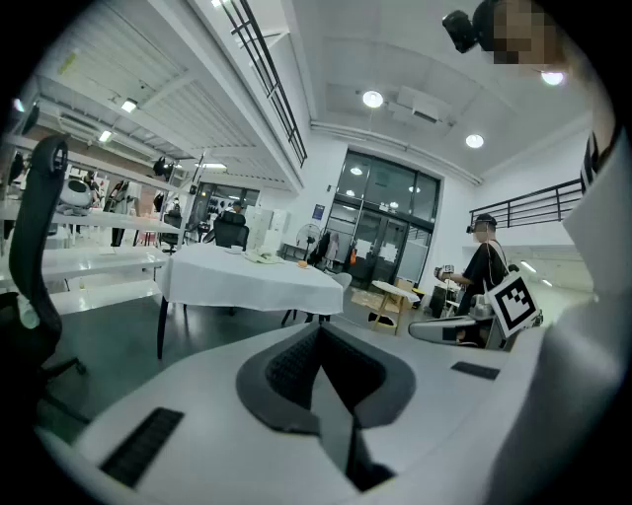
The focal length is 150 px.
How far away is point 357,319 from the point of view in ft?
7.289

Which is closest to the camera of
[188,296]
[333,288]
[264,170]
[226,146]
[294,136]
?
[188,296]

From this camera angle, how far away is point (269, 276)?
0.831 m

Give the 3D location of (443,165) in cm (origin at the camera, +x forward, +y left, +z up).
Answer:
(349.5, -408.5, 278.7)

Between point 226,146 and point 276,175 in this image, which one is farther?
point 276,175

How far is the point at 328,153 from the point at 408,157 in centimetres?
262.3

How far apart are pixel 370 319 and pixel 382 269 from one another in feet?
9.527

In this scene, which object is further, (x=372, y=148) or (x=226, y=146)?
(x=372, y=148)

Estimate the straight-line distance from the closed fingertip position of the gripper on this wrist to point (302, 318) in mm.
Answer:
1872

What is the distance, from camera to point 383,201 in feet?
14.298

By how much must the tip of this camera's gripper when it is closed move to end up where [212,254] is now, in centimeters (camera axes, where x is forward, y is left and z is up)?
(74.9, 68.7, 3.2)

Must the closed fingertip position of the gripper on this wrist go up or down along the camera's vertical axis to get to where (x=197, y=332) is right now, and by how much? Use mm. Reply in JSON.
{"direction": "down", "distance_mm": 622}

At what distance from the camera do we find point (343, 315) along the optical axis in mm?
2237

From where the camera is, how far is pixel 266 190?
14.693ft

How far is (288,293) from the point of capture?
84.4 cm

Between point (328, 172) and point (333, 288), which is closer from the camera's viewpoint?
point (333, 288)

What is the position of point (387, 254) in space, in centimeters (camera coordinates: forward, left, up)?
(430.2, -217.5, -10.1)

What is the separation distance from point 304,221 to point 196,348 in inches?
154.82

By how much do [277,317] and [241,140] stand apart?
326.8 centimetres

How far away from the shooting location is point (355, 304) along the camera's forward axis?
2.898 metres

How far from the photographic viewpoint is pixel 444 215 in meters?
3.764

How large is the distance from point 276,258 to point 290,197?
3604 mm

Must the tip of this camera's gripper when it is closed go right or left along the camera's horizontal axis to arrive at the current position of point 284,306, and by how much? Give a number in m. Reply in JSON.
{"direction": "left", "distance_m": 0.195}

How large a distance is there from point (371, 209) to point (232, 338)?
4.539m

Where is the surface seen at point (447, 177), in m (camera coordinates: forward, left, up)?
(3.738, -4.438, 2.535)

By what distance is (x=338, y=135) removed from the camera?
408.7cm

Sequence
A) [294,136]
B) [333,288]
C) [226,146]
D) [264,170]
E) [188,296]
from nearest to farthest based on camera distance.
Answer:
1. [188,296]
2. [333,288]
3. [226,146]
4. [294,136]
5. [264,170]
